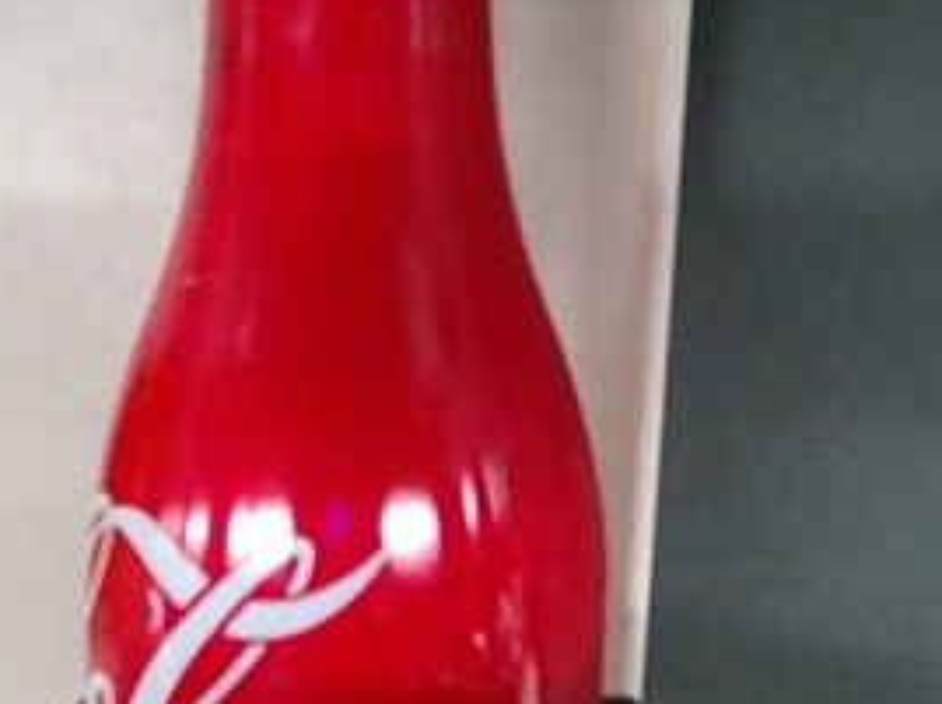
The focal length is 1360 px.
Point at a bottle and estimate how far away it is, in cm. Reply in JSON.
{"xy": [344, 702], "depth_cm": 11.0}
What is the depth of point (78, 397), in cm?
18.8
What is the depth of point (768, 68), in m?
0.180
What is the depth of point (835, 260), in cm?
18.2
